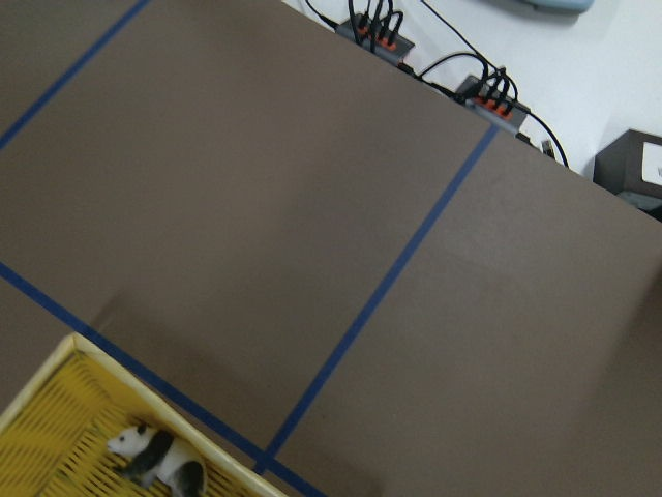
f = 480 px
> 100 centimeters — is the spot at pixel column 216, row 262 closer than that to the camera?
Yes
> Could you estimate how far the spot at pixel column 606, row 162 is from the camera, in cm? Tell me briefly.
Somewhere near 58.0 centimeters.
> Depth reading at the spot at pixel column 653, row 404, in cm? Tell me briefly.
About 43.7 centimeters from the camera.
